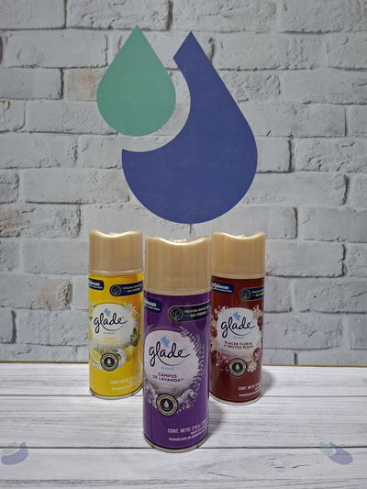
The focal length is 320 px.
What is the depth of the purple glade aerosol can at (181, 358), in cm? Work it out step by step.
Opposite edges: (175, 240), (175, 451)
Real size ≈ 18.8 cm
Apparent size = 451 − 240 = 211 px
Depth = focal length × real size / apparent size = 320 × 18.8 / 211 = 28.5 cm
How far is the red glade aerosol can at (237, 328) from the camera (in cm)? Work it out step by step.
Opposite edges: (238, 236), (237, 403)
Real size ≈ 18.5 cm
Apparent size = √((238 − 237)² + (403 − 236)²) = 167 px
Depth = focal length × real size / apparent size = 320 × 18.5 / 167 = 35.4 cm
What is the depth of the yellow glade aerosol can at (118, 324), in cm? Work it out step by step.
Opposite edges: (115, 233), (115, 398)
Real size ≈ 18.6 cm
Apparent size = 398 − 233 = 165 px
Depth = focal length × real size / apparent size = 320 × 18.6 / 165 = 36.1 cm
